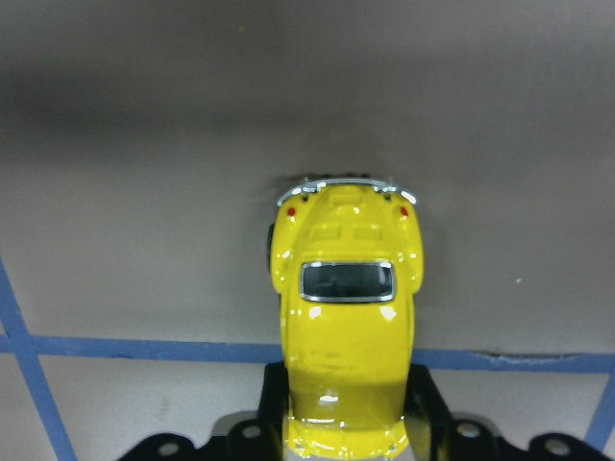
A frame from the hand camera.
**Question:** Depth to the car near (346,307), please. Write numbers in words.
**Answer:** five inches

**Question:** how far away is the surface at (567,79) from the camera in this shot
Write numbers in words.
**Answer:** five inches

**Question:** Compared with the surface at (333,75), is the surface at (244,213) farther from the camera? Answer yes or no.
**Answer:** yes

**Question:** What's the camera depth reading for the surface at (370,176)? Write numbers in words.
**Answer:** six inches

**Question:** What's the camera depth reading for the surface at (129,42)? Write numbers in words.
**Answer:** five inches

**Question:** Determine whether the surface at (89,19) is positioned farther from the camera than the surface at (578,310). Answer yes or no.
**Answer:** no

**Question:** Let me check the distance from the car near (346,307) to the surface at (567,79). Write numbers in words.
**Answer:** four inches

